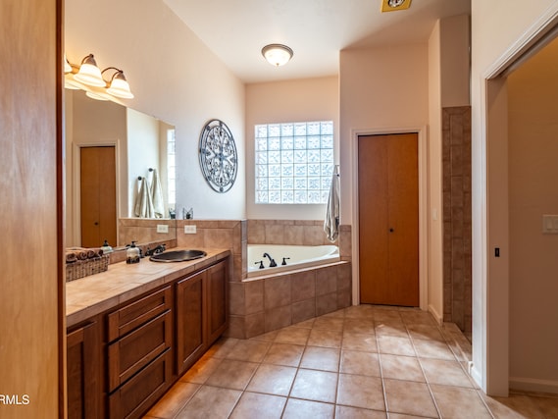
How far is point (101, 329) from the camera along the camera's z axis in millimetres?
1348

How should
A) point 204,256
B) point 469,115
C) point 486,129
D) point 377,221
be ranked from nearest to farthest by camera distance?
1. point 486,129
2. point 204,256
3. point 469,115
4. point 377,221

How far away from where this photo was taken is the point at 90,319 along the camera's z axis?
4.24 ft

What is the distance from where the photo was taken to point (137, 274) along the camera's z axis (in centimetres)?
181

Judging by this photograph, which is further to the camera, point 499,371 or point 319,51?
point 319,51

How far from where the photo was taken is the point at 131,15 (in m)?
2.32

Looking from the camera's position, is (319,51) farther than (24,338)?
Yes

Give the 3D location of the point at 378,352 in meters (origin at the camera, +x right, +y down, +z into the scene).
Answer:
(0.80, 1.16, 2.45)

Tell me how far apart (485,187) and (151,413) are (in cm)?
240

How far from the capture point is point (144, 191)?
2.46 m

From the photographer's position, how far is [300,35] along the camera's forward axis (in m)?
3.29

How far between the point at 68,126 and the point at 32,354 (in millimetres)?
1600

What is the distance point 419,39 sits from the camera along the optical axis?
3.36 metres

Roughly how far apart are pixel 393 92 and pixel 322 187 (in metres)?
1.59

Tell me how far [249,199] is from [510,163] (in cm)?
336

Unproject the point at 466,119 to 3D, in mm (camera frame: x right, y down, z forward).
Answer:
(1806, -871, 2943)

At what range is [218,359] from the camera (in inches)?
91.6

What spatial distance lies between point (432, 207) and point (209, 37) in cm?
306

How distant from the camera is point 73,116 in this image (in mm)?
1862

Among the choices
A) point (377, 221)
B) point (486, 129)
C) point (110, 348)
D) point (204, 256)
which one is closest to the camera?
point (110, 348)

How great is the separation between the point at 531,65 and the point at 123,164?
2851 mm

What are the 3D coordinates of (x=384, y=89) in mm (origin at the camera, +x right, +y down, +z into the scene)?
(1216, -1378, 3489)

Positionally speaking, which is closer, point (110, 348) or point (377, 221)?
point (110, 348)
